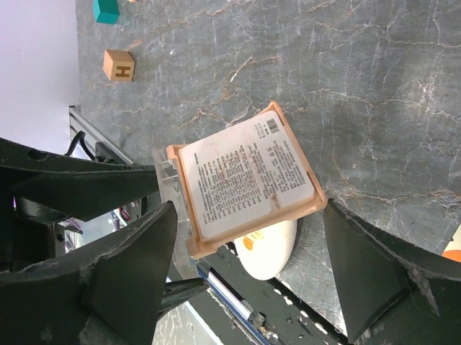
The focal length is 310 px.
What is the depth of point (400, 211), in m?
0.176
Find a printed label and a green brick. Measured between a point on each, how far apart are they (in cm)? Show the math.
Printed label: pixel (244, 170), depth ≈ 16.1 cm
Green brick: pixel (100, 14), depth ≈ 41.5 cm
Offset across the image ≈ 29.3 cm
Depth offset = 41.5 − 16.1 = 25.4 cm
Distance = √(offset across the image² + depth offset²) = √(29.3² + 25.4²) = 38.8 cm
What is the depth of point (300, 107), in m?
0.219
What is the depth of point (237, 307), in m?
0.309
